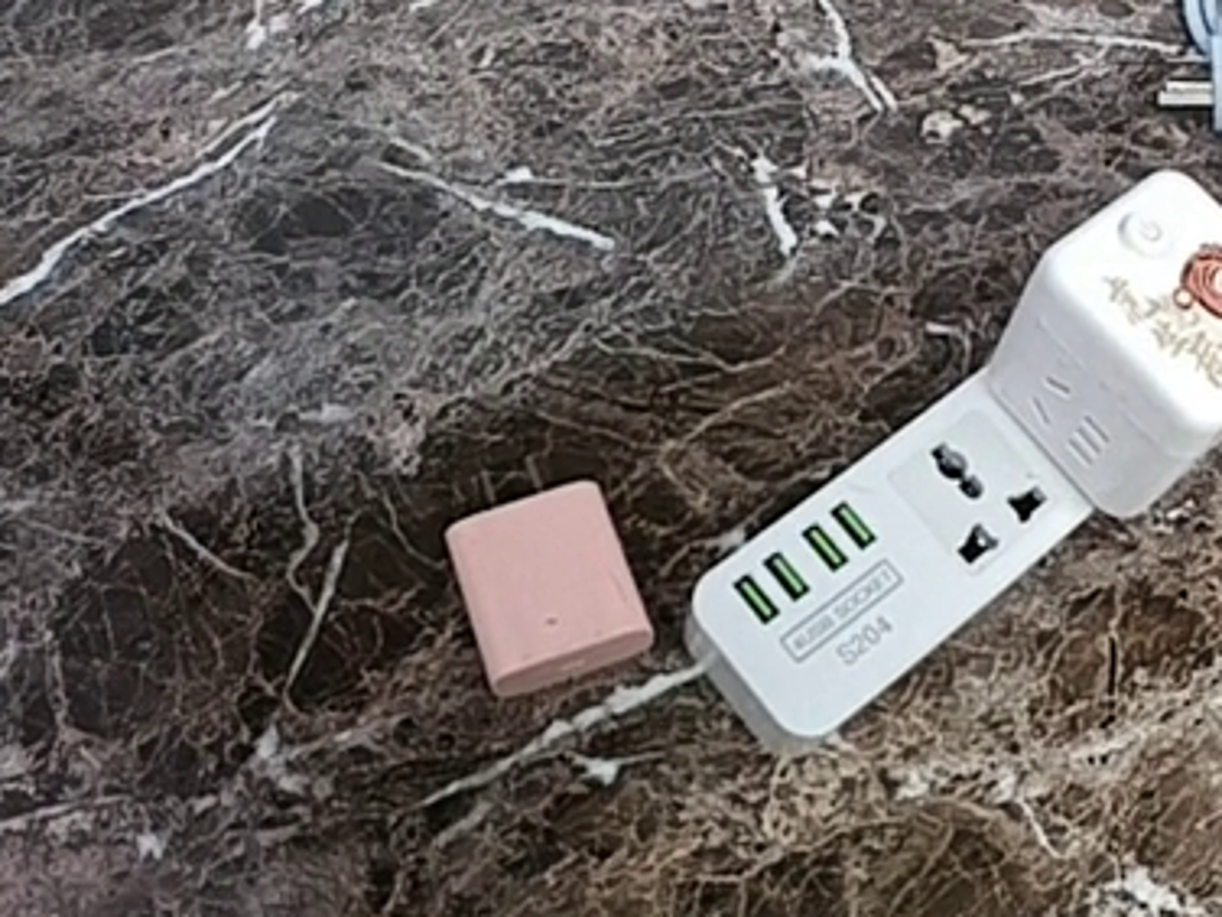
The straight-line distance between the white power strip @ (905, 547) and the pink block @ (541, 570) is 9 centimetres.
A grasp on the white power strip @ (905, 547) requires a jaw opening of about 5 centimetres.
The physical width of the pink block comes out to 4 centimetres.
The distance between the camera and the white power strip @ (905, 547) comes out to 27 centimetres.
